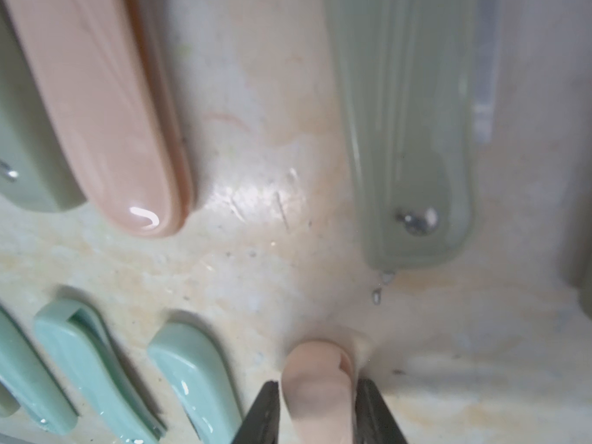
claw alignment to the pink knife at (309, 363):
0.4 centimetres left, 1.4 centimetres up
